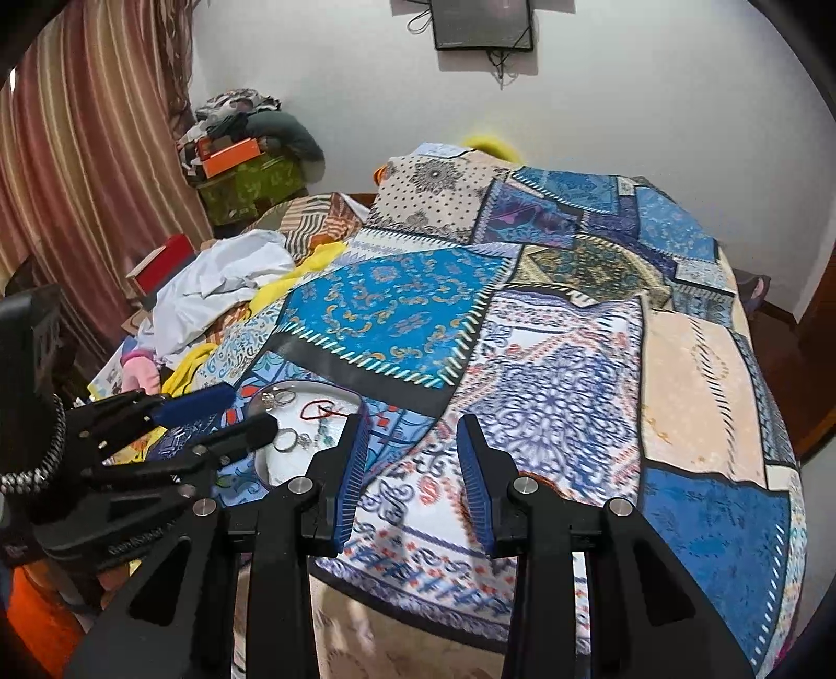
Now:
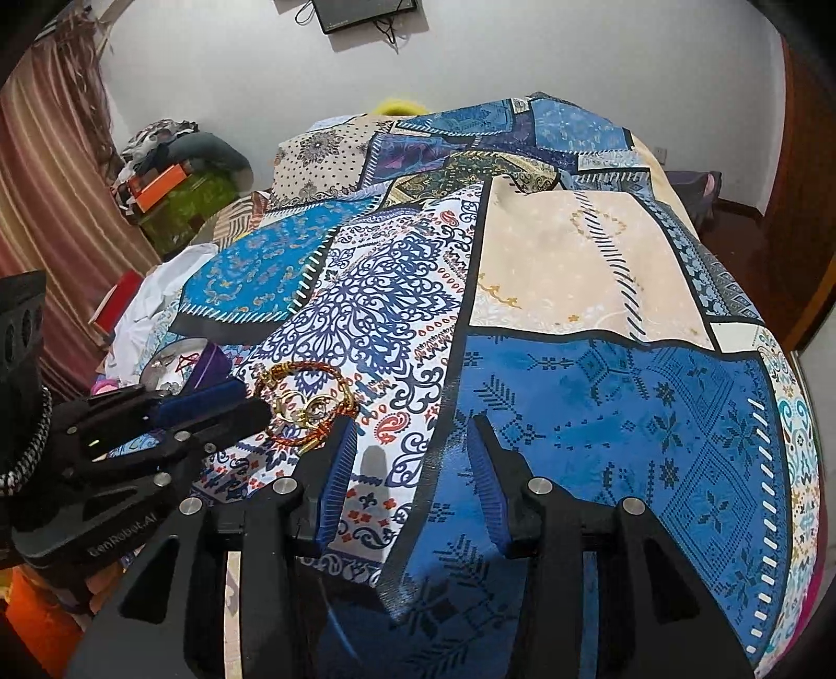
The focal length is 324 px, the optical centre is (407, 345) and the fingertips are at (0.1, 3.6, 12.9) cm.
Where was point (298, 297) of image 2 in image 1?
[452, 366]
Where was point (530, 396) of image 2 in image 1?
[682, 521]
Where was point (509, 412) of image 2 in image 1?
[673, 532]
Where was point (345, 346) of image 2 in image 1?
[560, 462]
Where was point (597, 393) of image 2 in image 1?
[710, 518]
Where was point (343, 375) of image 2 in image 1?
[560, 490]
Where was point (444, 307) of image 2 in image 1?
[625, 435]
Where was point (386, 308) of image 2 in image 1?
[587, 429]
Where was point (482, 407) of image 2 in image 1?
[659, 527]
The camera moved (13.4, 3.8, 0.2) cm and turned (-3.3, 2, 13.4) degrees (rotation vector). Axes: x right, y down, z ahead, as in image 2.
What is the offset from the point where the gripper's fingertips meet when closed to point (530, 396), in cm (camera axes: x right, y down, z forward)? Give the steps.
In image 1: (682, 521)
Lens distortion: too large to triangulate
Estimated depth ≈ 13.1 cm
Right of the camera ≈ 5.3 cm
Down from the camera ≈ 2.2 cm
Offset = (right, down, depth) − fingertips = (5.3, 2.2, 13.1) − (0.1, 3.6, 12.9) = (5.2, -1.4, 0.2) cm
If I closed now, would that point be between the fingertips? no
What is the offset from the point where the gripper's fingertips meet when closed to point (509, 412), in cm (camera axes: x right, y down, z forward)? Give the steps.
In image 1: (673, 532)
Lens distortion: too large to triangulate
Estimated depth ≈ 12.8 cm
Right of the camera ≈ 4.3 cm
Down from the camera ≈ 2.8 cm
Offset = (right, down, depth) − fingertips = (4.3, 2.8, 12.8) − (0.1, 3.6, 12.9) = (4.2, -0.8, -0.1) cm
If I closed now, would that point be between the fingertips? maybe
